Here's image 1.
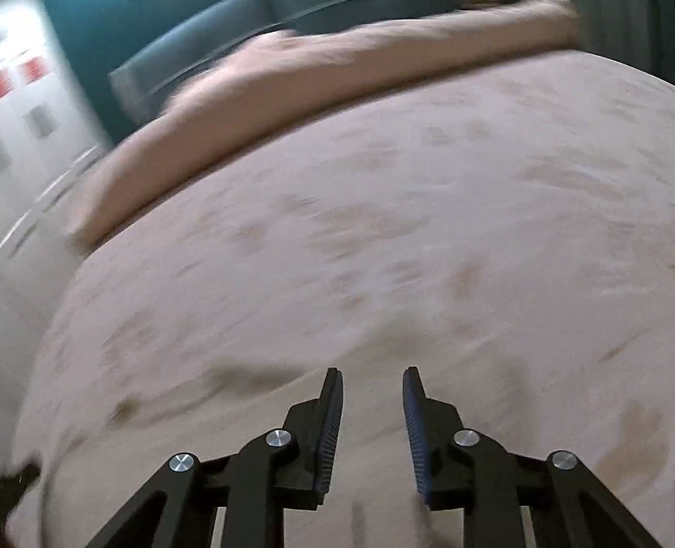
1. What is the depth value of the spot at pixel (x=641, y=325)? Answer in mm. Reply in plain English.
I'd say 140 mm.
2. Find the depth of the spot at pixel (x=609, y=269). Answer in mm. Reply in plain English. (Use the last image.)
Around 178 mm.
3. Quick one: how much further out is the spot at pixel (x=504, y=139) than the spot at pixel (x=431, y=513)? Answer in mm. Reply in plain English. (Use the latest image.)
227 mm farther.
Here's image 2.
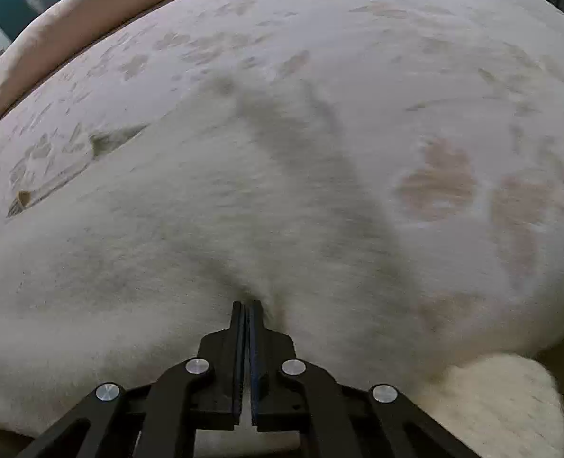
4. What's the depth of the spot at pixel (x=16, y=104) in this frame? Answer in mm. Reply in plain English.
Maybe 568 mm.
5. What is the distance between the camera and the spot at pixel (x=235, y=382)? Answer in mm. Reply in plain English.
Its depth is about 73 mm.
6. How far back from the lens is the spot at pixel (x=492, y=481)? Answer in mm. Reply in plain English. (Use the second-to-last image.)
I'd estimate 55 mm.
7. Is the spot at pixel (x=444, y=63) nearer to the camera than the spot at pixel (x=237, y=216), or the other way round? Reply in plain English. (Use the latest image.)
Should be the spot at pixel (x=237, y=216).
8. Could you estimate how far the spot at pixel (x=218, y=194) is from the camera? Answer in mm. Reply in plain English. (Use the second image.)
About 168 mm from the camera.
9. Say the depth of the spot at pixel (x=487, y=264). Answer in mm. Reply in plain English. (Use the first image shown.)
The spot at pixel (x=487, y=264) sits about 230 mm away.
